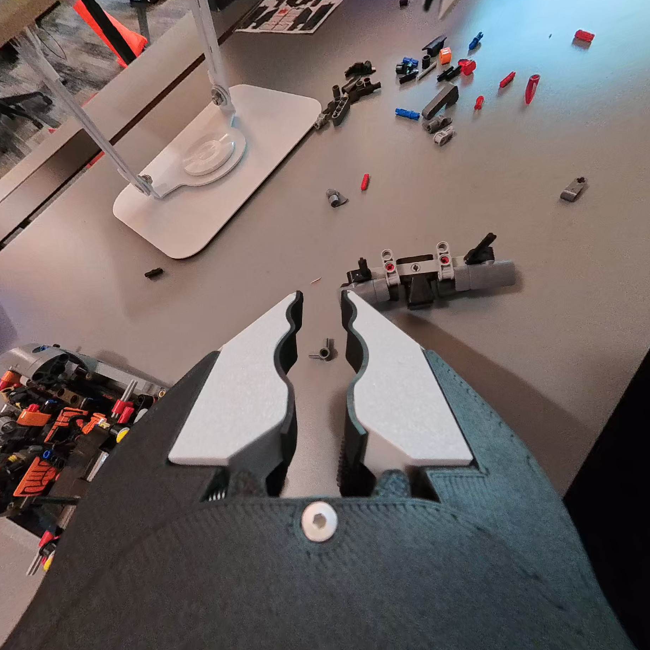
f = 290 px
the surface at (648,322) vs the surface at (56,142) closest: surface at (648,322)
the surface at (579,222) distance to camera (millimetres): 187
true distance the surface at (648,322) to the surface at (137,301) (millimetres): 365
which farther the surface at (355,412) or the surface at (389,158): surface at (389,158)
